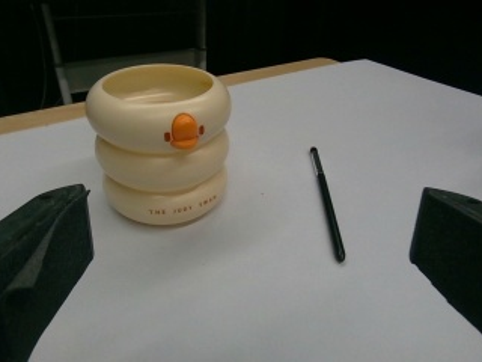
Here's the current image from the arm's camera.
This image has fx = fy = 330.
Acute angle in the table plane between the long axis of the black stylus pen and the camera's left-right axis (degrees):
88
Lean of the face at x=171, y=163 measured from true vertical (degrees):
15
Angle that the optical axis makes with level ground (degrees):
36
